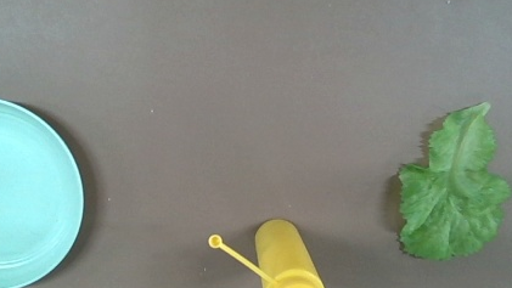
Input: The ruffled green lettuce leaf doesn't move. Which way, right or left, does the yellow mustard bottle need to travel in the image to reach it?
Output: Right
Input: Estimate the width of the ruffled green lettuce leaf: is it above 5cm?
Output: Yep
Input: To get the ruffled green lettuce leaf onto the yellow mustard bottle, is the required image direction down or up?
Output: Down
